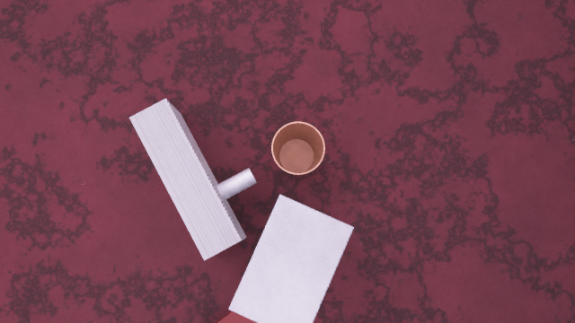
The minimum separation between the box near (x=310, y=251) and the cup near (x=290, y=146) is 24 mm.
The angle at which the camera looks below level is 84 deg.
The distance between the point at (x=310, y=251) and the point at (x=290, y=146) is 189 mm.
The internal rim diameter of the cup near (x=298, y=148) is 44 mm.
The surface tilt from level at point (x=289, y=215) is 0 deg.
